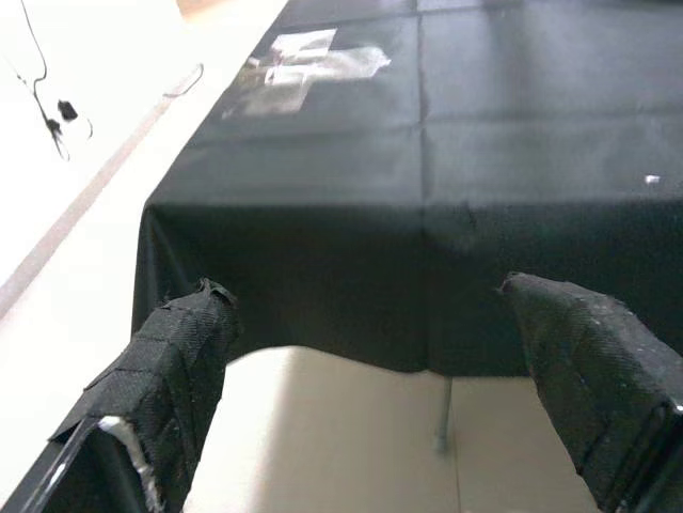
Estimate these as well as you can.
<question>Which has the larger distance to the camera, the spot at [276, 491] or the spot at [662, 111]?</question>
<answer>It would be the spot at [276, 491].</answer>
<question>Ranking the spot at [61, 105] and the spot at [178, 197] by distance from the camera, which comes out farther?</question>
<answer>The spot at [61, 105] is further away.</answer>
<question>distance camera the spot at [63, 108]
[centimeters]</question>
<answer>The camera is 145.4 centimeters from the spot at [63, 108].</answer>
<question>Checking: how far is the spot at [178, 197] from the spot at [3, 276], in centimeters?</question>
<answer>It's about 132.8 centimeters.</answer>
<question>Which is closer to where the photo was taken from, the spot at [3, 276] or the spot at [647, 149]?</question>
<answer>The spot at [647, 149] is closer.</answer>
<question>In three-dimensional space, how far apart are the spot at [647, 149] and the spot at [662, 111], in centimeters?</question>
<answer>It's about 4.2 centimeters.</answer>
<question>How far from the spot at [276, 491] is the spot at [61, 105], in centimeters?</question>
<answer>roughly 140.5 centimeters</answer>
